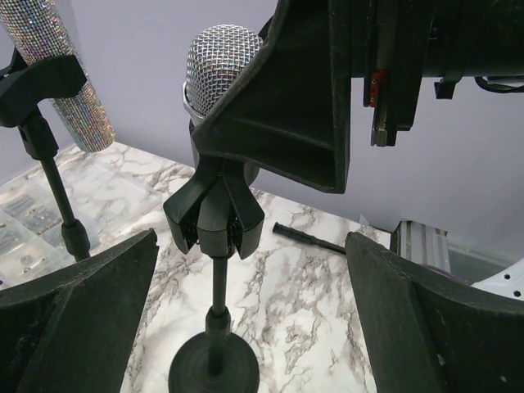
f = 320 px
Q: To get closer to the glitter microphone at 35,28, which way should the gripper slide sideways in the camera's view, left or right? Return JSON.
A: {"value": "left"}
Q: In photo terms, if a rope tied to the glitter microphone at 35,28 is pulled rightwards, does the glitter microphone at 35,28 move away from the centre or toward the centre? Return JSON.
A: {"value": "toward the centre"}
